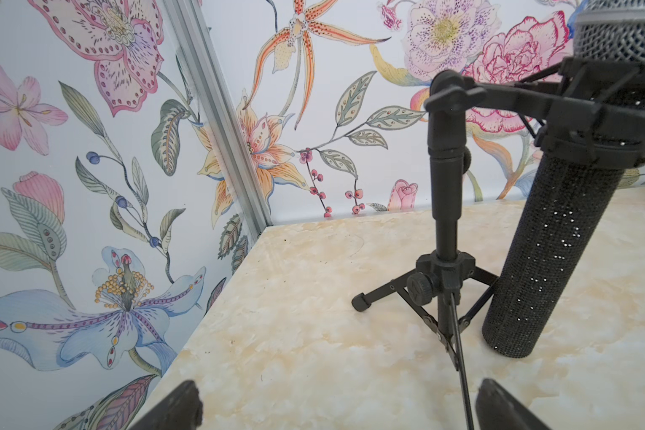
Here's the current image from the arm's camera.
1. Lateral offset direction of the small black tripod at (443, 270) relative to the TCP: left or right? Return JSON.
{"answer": "right"}
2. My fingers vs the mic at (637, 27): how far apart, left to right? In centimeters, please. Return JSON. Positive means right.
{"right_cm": 12}
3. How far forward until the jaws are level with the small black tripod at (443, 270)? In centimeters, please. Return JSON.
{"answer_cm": 10}
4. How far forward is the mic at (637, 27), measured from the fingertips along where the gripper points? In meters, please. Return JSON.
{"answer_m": 0.08}
